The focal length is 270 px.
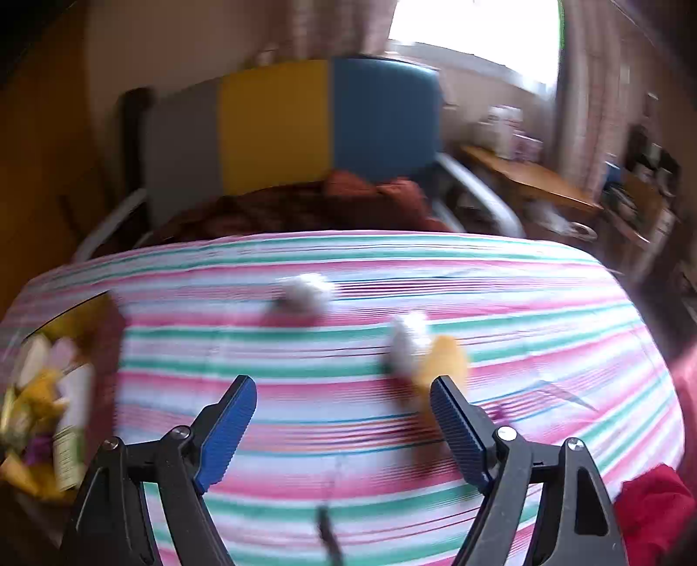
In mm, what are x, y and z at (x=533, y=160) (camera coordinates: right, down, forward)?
(938, -705, 922)

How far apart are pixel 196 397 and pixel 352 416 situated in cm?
15.4

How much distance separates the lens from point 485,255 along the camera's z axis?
398 mm

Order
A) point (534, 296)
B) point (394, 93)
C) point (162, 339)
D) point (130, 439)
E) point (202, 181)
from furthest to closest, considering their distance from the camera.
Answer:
point (202, 181)
point (394, 93)
point (534, 296)
point (162, 339)
point (130, 439)

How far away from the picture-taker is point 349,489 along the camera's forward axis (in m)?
0.178

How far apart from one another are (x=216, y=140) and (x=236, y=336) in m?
0.815

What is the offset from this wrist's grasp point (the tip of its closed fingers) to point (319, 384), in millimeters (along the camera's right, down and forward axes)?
(-23, 41, 118)

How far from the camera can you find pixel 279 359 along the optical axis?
26.6 centimetres

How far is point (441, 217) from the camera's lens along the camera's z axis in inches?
36.17

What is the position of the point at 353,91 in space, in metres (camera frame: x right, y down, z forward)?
(0.038, -0.694, 0.673)

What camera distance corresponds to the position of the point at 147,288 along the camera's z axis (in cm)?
34.0

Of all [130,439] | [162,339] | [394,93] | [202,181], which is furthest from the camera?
[202,181]

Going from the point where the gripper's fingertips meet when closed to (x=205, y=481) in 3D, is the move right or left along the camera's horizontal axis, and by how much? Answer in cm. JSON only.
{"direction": "left", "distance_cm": 4.1}

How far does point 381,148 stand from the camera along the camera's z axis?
779mm

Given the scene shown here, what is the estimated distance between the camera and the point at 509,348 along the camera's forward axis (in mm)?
273

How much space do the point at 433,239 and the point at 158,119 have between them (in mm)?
1068

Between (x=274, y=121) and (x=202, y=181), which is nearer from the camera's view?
(x=274, y=121)

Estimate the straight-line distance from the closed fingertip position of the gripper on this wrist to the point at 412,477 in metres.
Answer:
0.133

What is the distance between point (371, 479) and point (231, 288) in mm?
284

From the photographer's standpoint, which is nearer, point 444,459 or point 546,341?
point 444,459

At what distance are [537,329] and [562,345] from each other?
47 mm

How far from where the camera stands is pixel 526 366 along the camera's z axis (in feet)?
0.829

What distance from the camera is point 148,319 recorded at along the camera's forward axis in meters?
0.297

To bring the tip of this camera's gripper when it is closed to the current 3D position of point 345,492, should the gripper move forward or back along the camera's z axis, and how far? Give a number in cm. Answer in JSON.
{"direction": "forward", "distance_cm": 4.6}

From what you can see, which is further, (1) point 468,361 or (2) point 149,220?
(2) point 149,220

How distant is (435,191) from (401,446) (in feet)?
2.934

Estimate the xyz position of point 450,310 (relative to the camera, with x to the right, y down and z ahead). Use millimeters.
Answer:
(135, 8, 315)
